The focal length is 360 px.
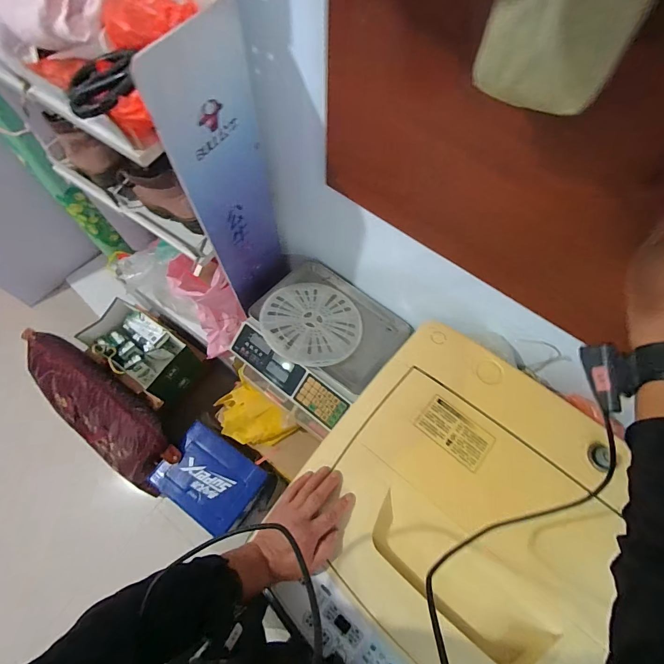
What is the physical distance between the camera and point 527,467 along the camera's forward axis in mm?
498

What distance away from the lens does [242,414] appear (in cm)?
102.1

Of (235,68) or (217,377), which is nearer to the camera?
(235,68)

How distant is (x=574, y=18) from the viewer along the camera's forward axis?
0.786 feet

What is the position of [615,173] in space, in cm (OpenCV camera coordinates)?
(28.2, -15.7, 35.4)

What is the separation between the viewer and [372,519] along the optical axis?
0.50 meters

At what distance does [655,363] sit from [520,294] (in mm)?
260

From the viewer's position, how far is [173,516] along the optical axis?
1.28m

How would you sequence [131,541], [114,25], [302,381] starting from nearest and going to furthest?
[114,25] → [302,381] → [131,541]

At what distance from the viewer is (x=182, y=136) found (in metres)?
0.51

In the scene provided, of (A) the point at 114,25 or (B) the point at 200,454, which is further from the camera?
(B) the point at 200,454

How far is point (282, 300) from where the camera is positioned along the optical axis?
2.782ft

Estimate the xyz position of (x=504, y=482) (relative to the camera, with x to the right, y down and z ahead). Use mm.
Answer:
(241, 210, 499)

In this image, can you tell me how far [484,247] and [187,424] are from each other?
1.15 metres

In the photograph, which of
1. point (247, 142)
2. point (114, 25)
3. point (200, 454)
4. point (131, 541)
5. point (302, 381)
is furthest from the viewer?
point (131, 541)

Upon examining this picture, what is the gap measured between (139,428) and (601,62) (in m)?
1.19

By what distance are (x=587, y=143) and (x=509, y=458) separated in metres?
0.40

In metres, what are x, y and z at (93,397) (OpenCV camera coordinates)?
(-0.725, 0.199, 1.086)

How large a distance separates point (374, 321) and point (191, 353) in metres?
0.69

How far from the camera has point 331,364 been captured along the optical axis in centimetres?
78.3

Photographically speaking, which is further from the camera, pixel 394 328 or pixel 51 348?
pixel 51 348

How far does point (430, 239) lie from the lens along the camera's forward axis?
2.014 feet

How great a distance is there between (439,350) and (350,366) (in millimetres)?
247
